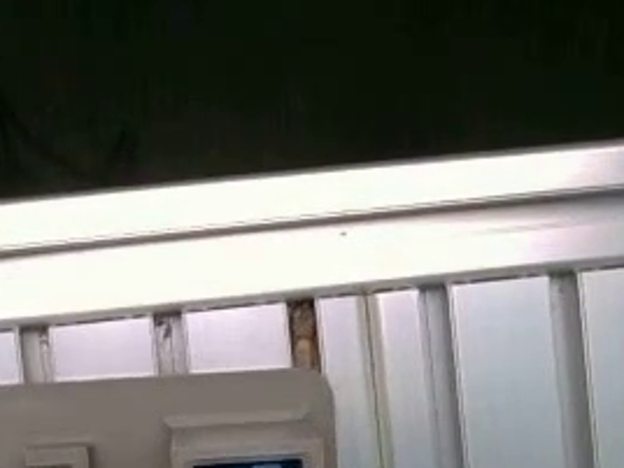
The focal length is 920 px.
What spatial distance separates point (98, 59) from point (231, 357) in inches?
34.49

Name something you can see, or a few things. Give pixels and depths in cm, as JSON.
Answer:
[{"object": "grey fixture tray", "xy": [87, 415], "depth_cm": 25.7}]

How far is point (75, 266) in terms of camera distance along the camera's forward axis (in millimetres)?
267

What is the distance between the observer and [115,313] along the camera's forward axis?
0.27 metres

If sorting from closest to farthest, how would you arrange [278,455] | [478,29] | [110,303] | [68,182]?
[278,455] → [110,303] → [68,182] → [478,29]

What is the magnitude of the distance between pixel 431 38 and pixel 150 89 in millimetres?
338

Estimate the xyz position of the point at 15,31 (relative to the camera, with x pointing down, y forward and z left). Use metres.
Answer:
(-0.237, 1.072, 0.349)

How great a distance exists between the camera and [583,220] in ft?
0.94

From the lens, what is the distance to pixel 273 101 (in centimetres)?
110.0

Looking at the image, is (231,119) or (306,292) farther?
(231,119)

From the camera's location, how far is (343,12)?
3.664 ft

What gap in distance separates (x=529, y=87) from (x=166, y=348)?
0.94m

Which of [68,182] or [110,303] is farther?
[68,182]

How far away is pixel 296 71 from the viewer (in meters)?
1.11

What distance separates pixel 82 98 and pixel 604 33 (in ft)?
2.05

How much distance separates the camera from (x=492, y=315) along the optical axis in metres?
0.28

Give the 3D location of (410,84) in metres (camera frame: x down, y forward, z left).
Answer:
(-0.174, 1.122, -0.114)

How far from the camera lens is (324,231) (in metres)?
0.28
